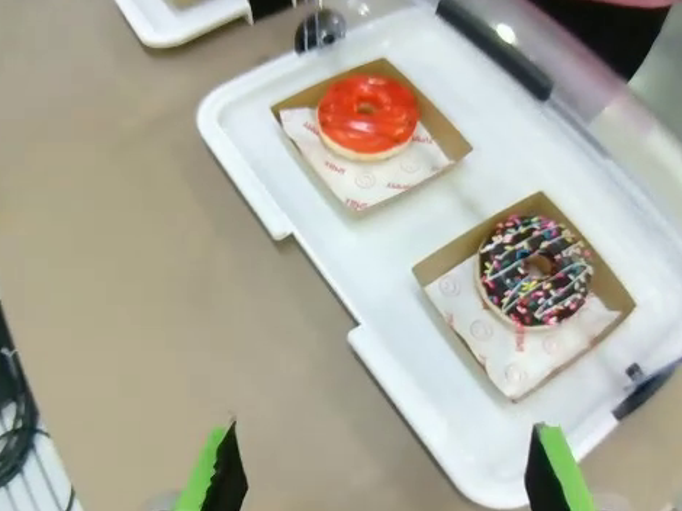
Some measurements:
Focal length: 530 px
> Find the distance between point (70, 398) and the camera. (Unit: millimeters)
391
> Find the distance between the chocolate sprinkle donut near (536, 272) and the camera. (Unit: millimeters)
400
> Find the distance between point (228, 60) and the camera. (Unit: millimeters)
556
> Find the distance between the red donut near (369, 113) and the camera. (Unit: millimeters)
472
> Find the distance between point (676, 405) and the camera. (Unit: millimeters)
381
